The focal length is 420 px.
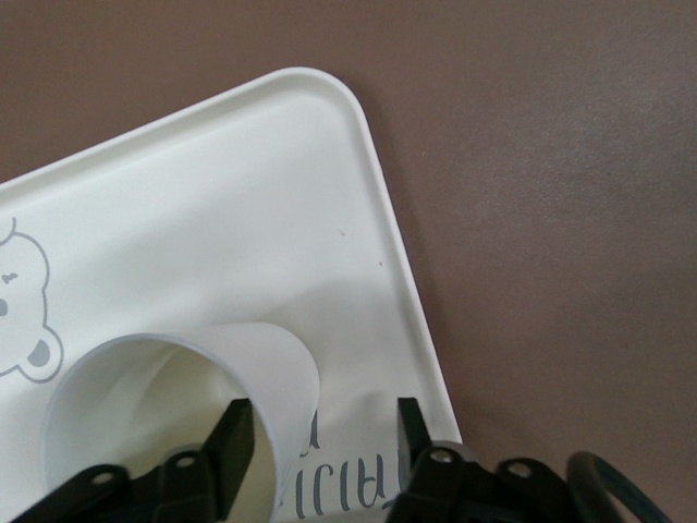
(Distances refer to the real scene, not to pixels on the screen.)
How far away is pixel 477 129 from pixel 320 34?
85 millimetres

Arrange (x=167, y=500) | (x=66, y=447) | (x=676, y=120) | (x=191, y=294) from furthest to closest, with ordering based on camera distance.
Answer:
(x=191, y=294)
(x=676, y=120)
(x=66, y=447)
(x=167, y=500)

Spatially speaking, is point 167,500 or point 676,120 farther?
point 676,120

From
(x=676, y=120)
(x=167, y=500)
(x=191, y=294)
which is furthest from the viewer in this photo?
(x=191, y=294)

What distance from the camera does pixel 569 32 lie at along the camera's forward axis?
0.175 metres

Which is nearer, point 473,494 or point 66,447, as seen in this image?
point 473,494

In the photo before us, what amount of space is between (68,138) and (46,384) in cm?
13.2

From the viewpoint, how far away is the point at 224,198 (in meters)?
0.202

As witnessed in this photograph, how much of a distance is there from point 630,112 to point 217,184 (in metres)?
0.183

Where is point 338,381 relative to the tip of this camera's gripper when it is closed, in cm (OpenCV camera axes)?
(0.5, -0.5, 3.0)

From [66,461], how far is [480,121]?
198 millimetres

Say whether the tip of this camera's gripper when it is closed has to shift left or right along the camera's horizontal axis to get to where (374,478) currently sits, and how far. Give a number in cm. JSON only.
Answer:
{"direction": "right", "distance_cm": 2.1}

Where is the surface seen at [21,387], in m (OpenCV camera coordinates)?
(-0.180, 0.068, 0.228)

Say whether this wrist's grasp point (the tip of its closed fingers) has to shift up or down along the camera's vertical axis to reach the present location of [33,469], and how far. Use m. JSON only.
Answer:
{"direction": "down", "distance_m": 0.053}

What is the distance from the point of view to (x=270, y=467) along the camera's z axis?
16.2 centimetres

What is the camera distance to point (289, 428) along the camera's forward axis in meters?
0.135

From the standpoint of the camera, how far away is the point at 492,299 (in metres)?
0.183

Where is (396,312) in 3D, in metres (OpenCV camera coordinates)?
(0.020, 0.022, 0.188)

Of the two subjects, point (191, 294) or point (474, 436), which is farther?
point (191, 294)

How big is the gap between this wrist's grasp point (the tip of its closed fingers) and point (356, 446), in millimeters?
40

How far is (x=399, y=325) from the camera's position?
18.8cm

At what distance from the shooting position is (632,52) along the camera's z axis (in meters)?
0.171

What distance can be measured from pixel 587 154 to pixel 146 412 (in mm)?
207

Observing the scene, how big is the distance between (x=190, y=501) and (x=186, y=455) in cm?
2.7

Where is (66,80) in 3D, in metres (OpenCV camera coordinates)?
(-0.150, -0.097, 0.220)

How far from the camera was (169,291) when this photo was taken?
0.210 metres

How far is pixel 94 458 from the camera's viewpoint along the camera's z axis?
0.458 feet
